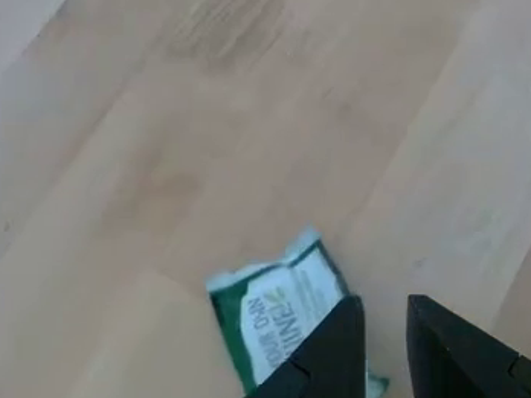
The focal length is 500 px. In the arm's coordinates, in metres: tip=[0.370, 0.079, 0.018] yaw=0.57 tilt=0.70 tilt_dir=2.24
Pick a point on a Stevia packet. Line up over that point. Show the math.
Stevia packet: pixel (275, 311)
Going straight down, the gripper lands at: (380, 327)
Gap right in the picture ~ -0.028 m
Gap up in the picture ~ 0.004 m
Picture right, in the arm's axes = (cos(yaw), sin(yaw)) = (cos(0.57), sin(0.57)) = (0.842, 0.540)
Picture up, in the arm's axes = (-sin(yaw), cos(yaw)) = (-0.540, 0.842)
Move = gap right * picture right + gap up * picture up = -0.028 * (0.842, 0.540) + 0.004 * (-0.540, 0.842) = (-0.026, -0.012) m
Target = tip + move = (0.370, 0.079) + (-0.026, -0.012) = (0.344, 0.067) m
Length of the move = sqrt((-0.026)**2 + (-0.012)**2) = 0.029 m
Already lined up (within 0.02 m)? 0.029 >= 0.02, so no
